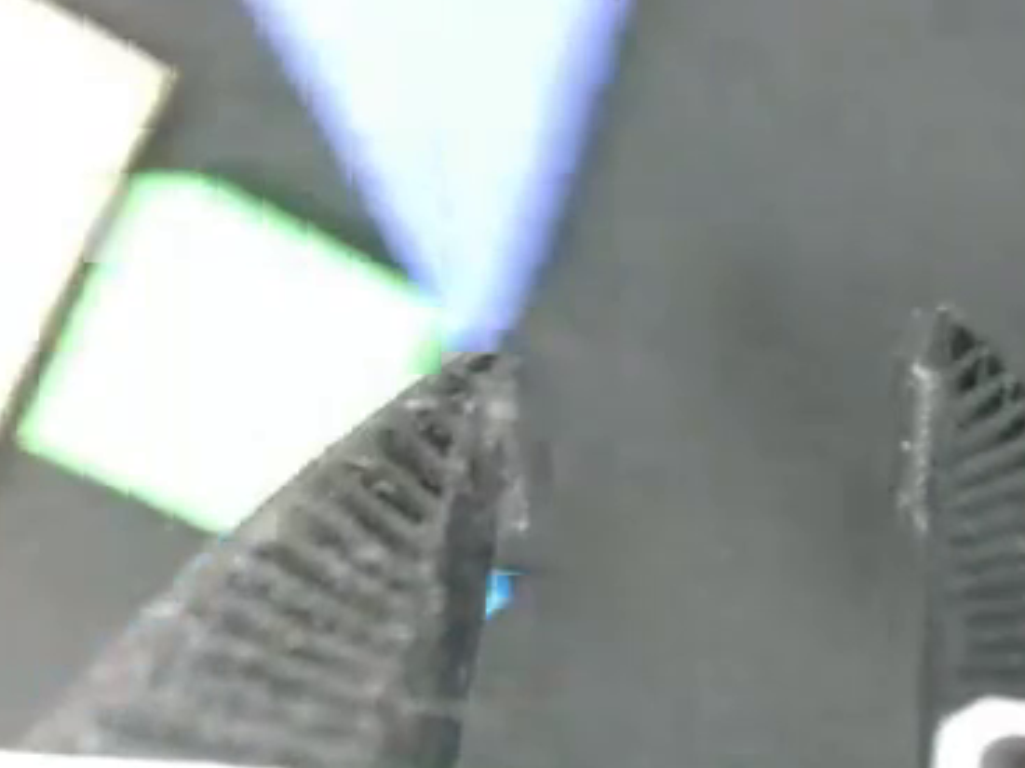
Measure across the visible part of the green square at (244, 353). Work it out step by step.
True size ≈ 3.7 cm
Edge pixels: (171, 515), (303, 225)
Apparent size = sqrt((303 - 171)^2 + (515 - 225)^2) = 319 px
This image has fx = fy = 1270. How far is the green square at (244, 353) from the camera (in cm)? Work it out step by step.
Distance = focal length * true size / apparent size = 1270 * 3.7 / 319 = 14.7 cm
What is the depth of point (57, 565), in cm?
15.6
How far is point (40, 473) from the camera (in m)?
0.154
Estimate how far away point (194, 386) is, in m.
0.147
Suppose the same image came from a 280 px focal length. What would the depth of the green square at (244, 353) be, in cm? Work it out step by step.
Distance = focal length * true size / apparent size = 280 * 3.7 / 319 = 3.2 cm
